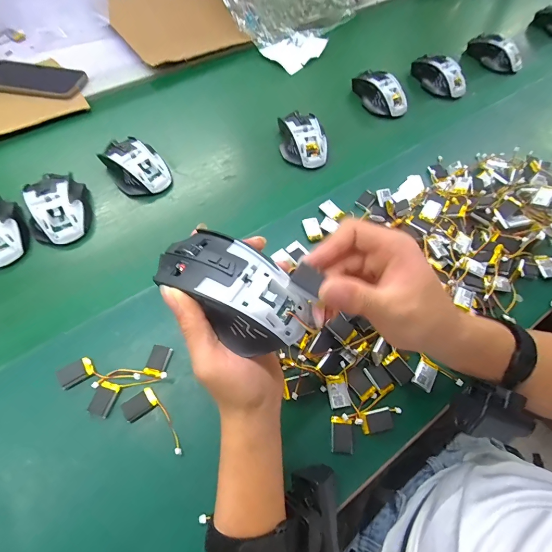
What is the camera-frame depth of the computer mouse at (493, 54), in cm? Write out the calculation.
Edge pixels: (468, 41), (521, 67)
Real size across the line of sight ≈ 12.0 cm
Size in pixels = √((521 − 468)² + (67 − 41)²) = 59 px
Focal length ≈ 330 px
Distance from the camera = focal length × real size / size in pixels = 330 × 12.0 / 59 = 67.1 cm
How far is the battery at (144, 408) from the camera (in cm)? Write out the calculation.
Edge pixels: (137, 393), (180, 456)
Real size across the line of sight ≈ 7.3 cm
Size in pixels = √((180 − 137)² + (456 − 393)²) = 76 px
Distance from the camera = focal length × real size / size in pixels = 330 × 7.3 / 76 = 31.7 cm
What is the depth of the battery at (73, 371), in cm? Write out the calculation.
Edge pixels: (58, 381), (93, 364)
Real size across the line of sight ≈ 3.9 cm
Size in pixels = √((93 − 58)² + (381 − 364)²) = 39 px
Distance from the camera = focal length × real size / size in pixels = 330 × 3.9 / 39 = 33.0 cm
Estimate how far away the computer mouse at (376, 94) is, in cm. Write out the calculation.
Edge pixels: (352, 90), (404, 91)
Real size across the line of sight ≈ 9.3 cm
Size in pixels = √((404 − 352)² + (91 − 90)²) = 52 px
Distance from the camera = focal length × real size / size in pixels = 330 × 9.3 / 52 = 59.0 cm
